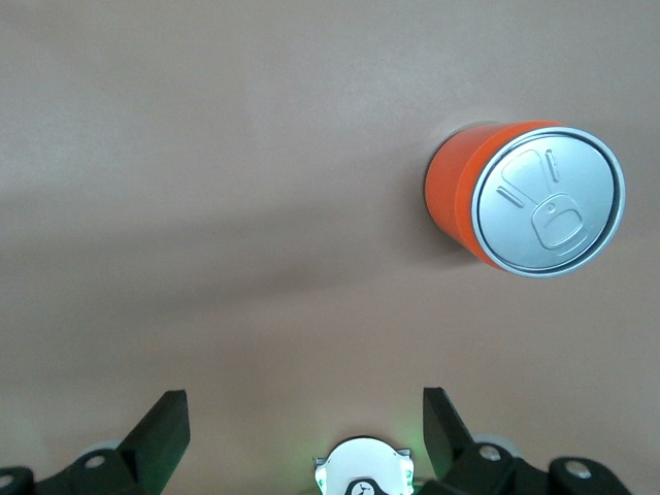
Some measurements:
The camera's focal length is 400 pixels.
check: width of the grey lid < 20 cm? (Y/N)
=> Y
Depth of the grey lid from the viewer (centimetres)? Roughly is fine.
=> approximately 42 cm
